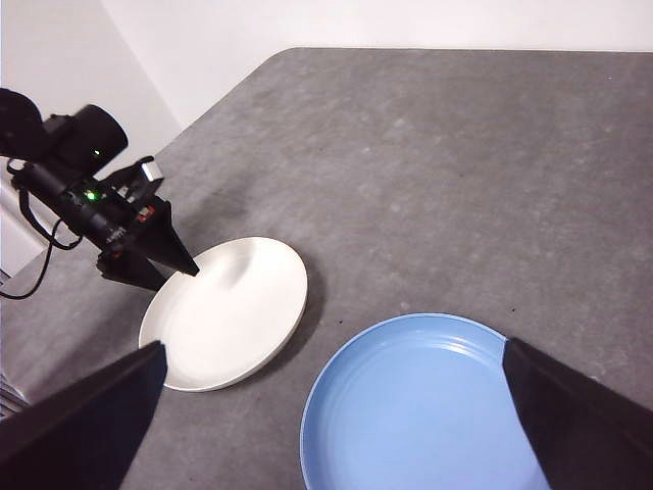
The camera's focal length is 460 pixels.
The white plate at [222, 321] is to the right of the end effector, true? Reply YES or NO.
NO
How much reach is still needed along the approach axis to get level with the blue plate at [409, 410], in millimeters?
approximately 203mm
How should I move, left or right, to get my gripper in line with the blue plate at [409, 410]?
right
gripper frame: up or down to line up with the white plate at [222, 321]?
down
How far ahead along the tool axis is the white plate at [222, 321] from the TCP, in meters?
approximately 0.344m
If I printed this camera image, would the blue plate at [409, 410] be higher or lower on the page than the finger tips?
lower
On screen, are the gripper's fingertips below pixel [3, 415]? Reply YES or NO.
NO
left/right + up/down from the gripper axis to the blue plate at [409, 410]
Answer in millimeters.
right 62mm, down 196mm
